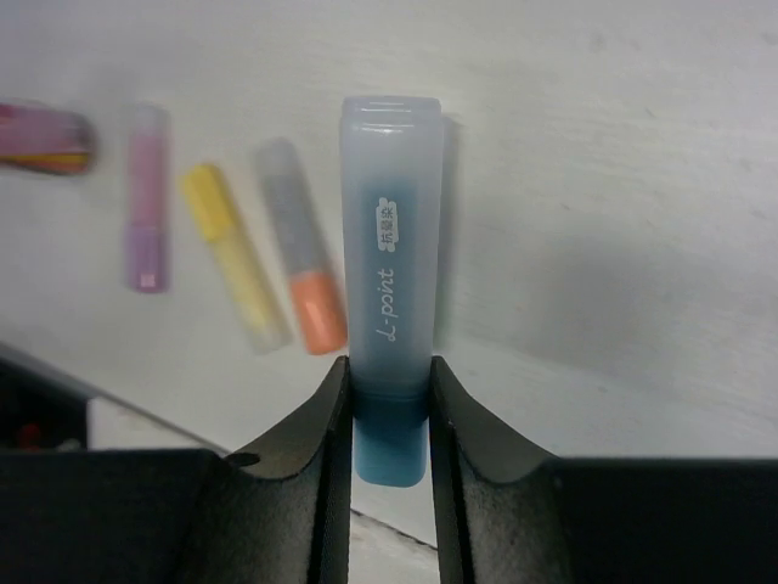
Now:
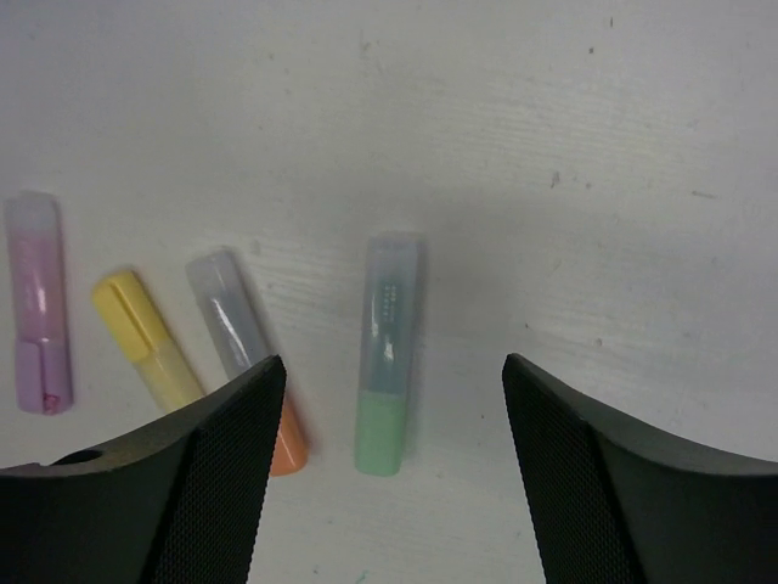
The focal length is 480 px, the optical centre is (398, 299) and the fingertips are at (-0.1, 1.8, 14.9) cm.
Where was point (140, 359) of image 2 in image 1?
[211, 239]
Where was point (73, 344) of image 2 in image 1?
[166, 231]
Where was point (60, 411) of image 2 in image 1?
[156, 290]
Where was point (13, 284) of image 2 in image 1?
[128, 178]
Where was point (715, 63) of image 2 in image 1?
out of view
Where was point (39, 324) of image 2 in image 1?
[143, 213]
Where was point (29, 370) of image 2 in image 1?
[133, 253]
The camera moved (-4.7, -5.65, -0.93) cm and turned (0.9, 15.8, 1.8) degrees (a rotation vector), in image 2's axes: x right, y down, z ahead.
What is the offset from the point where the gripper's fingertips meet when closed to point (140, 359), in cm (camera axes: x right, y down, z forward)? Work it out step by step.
Same point in image 1: (211, 239)
Lens distortion: small
Without the rotation = (211, 239) rotated by (-0.9, -15.8, -1.8) degrees = (34, 246)
Disparity in y = 246 - 359 = -113 px
Pixels from centre = 246 - 299 = -53 px
Depth = (focal length * move down - pixels from centre * move ahead) / disparity = (480 * (-5.65) - (-53) * (-0.93)) / (-113) = (-2712 - 49.29) / (-113) = -2761.29 / (-113) = 24.4 cm
Right of the camera: about -13.3 cm
Down from the camera: about 3.1 cm
Offset = (right, down, depth) - fingertips = (-13.3, 3.1, 24.4) - (-0.1, 1.8, 14.9) = (-13.2, 1.3, 9.5) cm
Between the fingers? no
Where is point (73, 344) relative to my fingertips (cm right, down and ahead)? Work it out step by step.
Same point in image 1: (166, 231)
Lens distortion: small
Without the rotation = (166, 231) rotated by (-0.9, -15.8, -1.8) degrees = (-30, 237)
Disparity in y = 237 - 344 = -107 px
Pixels from centre = 237 - 299 = -62 px
Depth = (focal length * move down - pixels from centre * move ahead) / disparity = (480 * (-5.65) - (-62) * (-0.93)) / (-107) = (-2712 - 57.66) / (-107) = -2769.66 / (-107) = 25.9 cm
Right of the camera: about -17.8 cm
Down from the camera: about 2.5 cm
Offset = (right, down, depth) - fingertips = (-17.8, 2.5, 25.9) - (-0.1, 1.8, 14.9) = (-17.7, 0.7, 11.0) cm
Between the fingers? no
